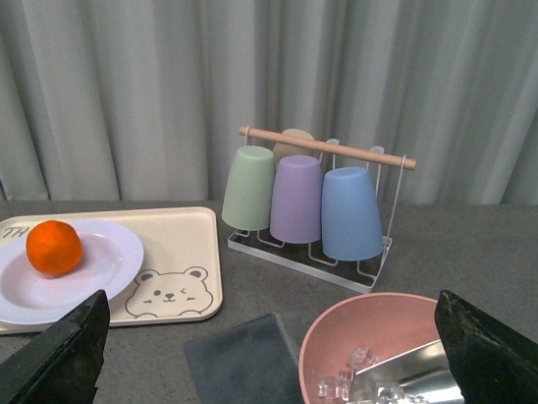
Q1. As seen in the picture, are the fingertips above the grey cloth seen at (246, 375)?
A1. Yes.

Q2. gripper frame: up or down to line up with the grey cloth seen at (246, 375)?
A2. Down.

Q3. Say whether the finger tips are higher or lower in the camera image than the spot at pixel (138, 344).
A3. Higher.

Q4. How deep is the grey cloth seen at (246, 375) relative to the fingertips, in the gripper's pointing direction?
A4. 199 mm.

